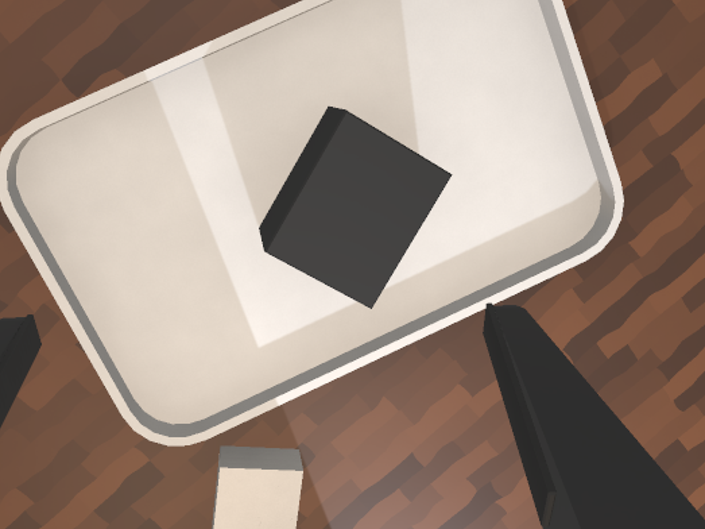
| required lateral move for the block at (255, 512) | left |
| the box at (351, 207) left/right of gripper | right |
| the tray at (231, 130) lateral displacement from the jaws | 3.4 cm left |
